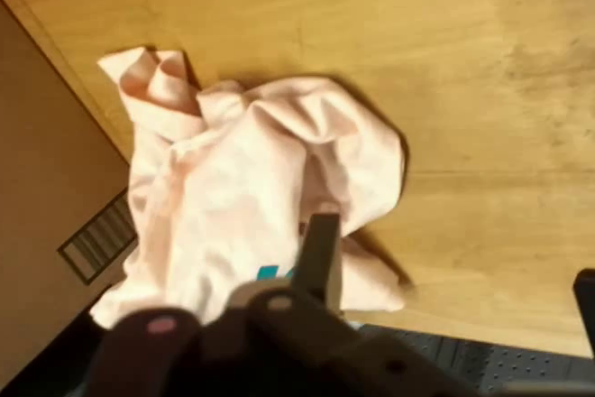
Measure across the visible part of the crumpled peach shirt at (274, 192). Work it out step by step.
Real span ≈ 18.2 cm
Edge pixels: (128, 188), (401, 197)
Span in pixels = sqrt((401 - 128)^2 + (197 - 188)^2) = 273 px
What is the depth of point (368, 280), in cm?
43.4
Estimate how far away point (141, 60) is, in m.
0.42
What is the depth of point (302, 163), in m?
0.37
